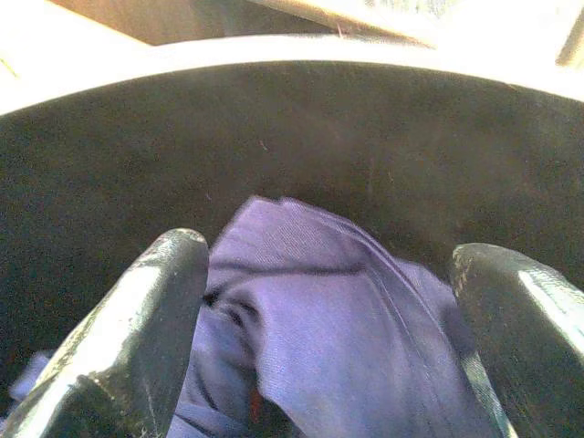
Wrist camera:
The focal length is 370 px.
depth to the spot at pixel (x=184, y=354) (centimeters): 8.0
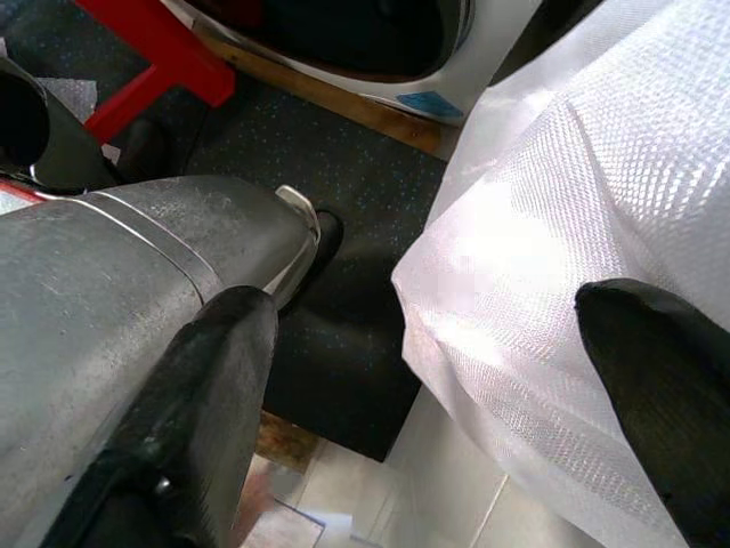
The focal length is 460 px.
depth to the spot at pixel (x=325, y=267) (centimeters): 70.7
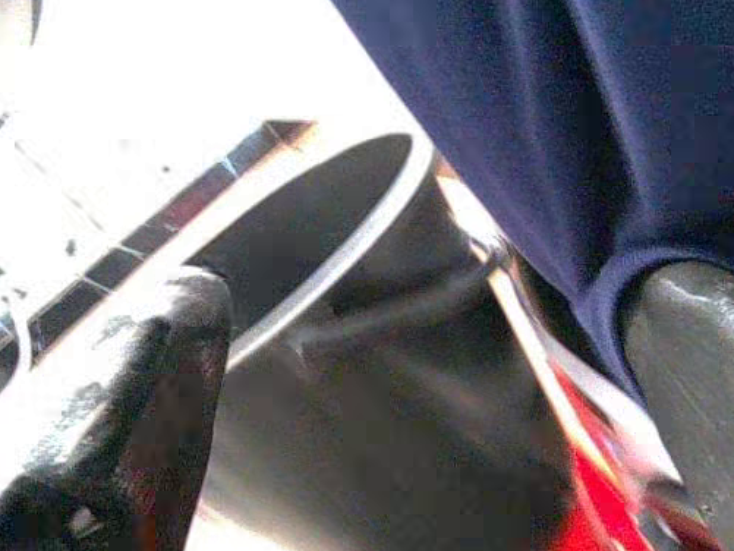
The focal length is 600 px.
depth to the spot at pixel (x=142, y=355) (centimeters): 6.5
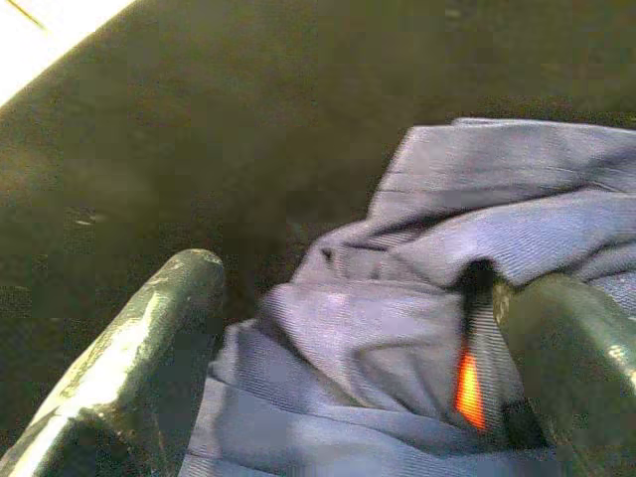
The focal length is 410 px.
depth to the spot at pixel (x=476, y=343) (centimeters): 10.5
